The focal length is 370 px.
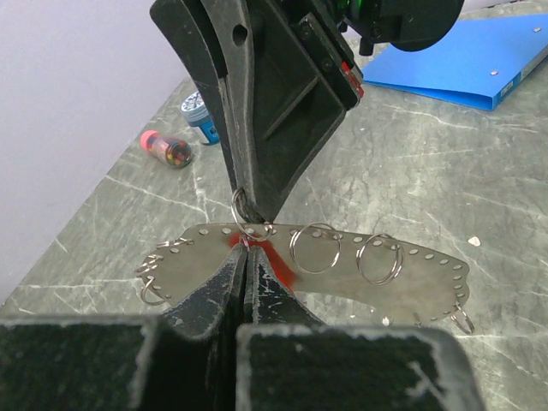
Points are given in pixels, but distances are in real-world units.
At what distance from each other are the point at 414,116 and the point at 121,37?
59.9 cm

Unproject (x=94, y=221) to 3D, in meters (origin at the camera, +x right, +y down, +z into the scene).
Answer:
(-0.302, 0.027, 0.612)

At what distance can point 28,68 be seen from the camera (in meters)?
0.587

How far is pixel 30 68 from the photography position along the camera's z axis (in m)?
0.590

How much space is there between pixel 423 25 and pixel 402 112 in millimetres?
245

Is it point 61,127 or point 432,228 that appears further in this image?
point 61,127

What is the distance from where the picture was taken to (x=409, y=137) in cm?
44.3

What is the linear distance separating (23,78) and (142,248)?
352 mm

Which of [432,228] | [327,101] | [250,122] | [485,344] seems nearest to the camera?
[250,122]

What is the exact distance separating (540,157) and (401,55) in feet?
0.916

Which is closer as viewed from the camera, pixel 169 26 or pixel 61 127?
pixel 169 26

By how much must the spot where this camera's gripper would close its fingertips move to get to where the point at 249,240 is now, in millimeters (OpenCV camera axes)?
(-1, -3, 15)

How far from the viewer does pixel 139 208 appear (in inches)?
22.90

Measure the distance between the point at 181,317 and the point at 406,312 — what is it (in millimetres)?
140

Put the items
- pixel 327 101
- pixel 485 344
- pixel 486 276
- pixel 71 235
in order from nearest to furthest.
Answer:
1. pixel 327 101
2. pixel 485 344
3. pixel 486 276
4. pixel 71 235

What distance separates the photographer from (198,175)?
0.577 metres

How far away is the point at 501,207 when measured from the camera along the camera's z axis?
0.338 metres

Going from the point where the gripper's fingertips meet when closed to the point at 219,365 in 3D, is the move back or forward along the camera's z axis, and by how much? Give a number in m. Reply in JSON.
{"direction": "back", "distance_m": 0.101}

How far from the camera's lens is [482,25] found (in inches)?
19.80

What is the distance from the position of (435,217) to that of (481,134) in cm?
12.1

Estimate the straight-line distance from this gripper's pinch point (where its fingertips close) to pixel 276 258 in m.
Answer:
0.023

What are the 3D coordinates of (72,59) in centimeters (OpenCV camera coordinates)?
(-36.1, -26.1, 64.9)

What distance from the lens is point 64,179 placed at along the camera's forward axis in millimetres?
646

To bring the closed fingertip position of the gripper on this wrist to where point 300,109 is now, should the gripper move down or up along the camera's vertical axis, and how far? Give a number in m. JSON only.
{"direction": "up", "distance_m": 0.065}

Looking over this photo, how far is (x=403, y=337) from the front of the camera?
1.31 inches

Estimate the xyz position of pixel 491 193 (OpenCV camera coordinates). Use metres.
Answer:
(0.205, -0.012, 0.352)
